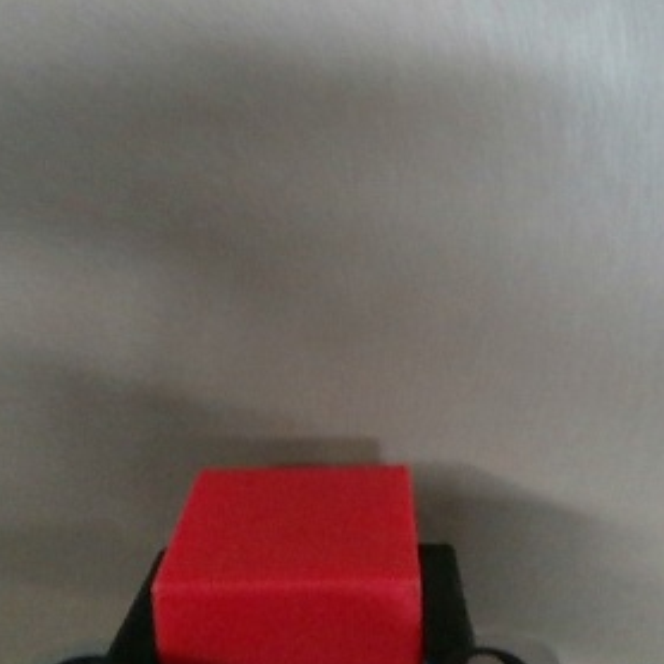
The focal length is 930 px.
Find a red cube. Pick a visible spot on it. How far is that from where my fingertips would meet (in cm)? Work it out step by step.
Where the fingertips would meet: at (305, 595), depth ~ 16.4 cm
Red cube: at (290, 626), depth ~ 11.9 cm
Forward = object depth - fingertip depth = 11.9 - 16.4 = -4.5 cm
Right of the fingertips ~ 0.1 cm
Down from the fingertips ~ -1.2 cm
Distance = sqrt(forward**2 + right**2 + down**2) = sqrt((-4.5)**2 + 0.1**2 + (-1.2)**2) = 4.7 cm
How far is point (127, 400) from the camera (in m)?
0.162
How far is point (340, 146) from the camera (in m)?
0.153
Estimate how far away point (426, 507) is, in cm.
16.5
